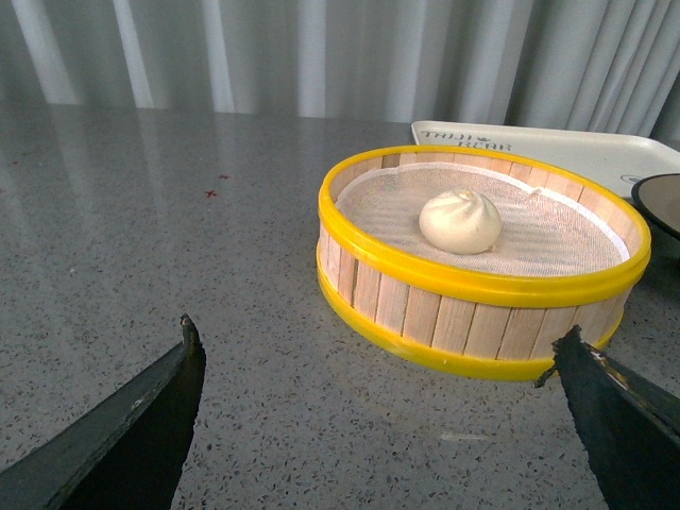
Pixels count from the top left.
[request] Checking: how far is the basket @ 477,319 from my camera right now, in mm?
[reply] 216
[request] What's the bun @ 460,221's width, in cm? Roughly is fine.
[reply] 6
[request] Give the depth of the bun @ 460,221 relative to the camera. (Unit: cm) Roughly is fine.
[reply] 29
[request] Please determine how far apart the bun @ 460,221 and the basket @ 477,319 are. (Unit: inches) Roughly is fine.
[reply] 4
